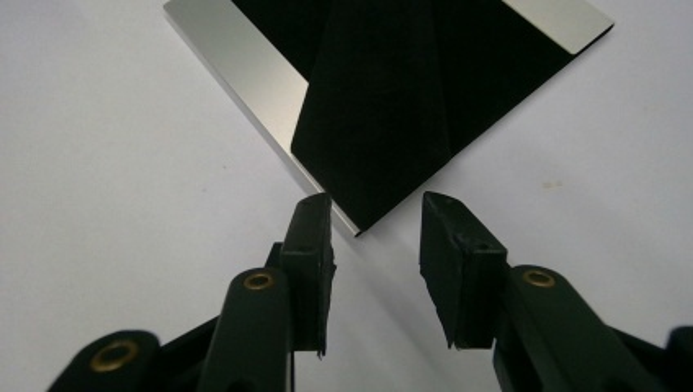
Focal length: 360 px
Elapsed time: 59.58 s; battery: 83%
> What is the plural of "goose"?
Geese
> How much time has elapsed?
The elapsed time is 59.58 s.
> Depth to the point @ column 393, row 98, please. I need it in mm.
161 millimeters.
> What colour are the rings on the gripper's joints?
The rings are a brassy gold colour.
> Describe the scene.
Two dark gripper fingers reach in from the bottom of the photo, open and pointing at a flat object. The object is black with silver-coloured parts along its sides, and one corner points towards the gripper. It lies on a plain, pale surface.
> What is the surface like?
Plain, pale and flat
